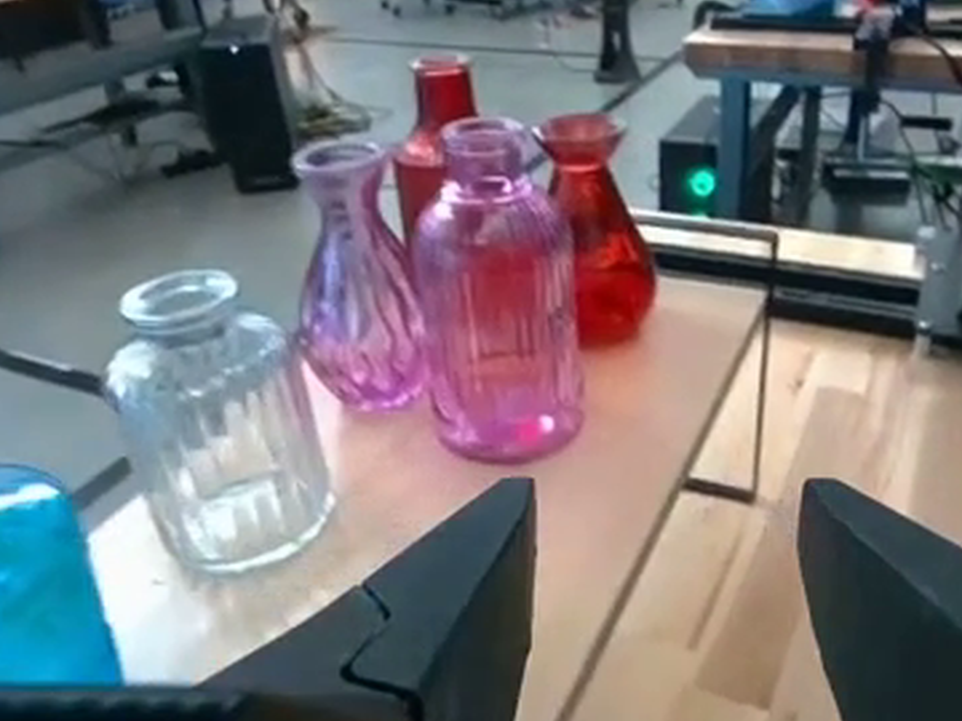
Aligning the fingers with the red vase @ x=581, y=134, as seen in the wrist camera, takes a vertical move of two centimetres up.
The left-right offset of the ribbed pink vase @ x=362, y=321 with respect to the end effector is eleven centimetres to the left.
The lateral shift required before the jaws line up with the red vase @ x=581, y=134 is two centimetres to the left.
Ignoring sideways offset, the ribbed pink vase @ x=362, y=321 is ahead of the fingertips along the approach axis by twenty-four centimetres.
Only counting the approach direction, the red vase @ x=581, y=134 is forward of the fingertip plane by thirty centimetres.
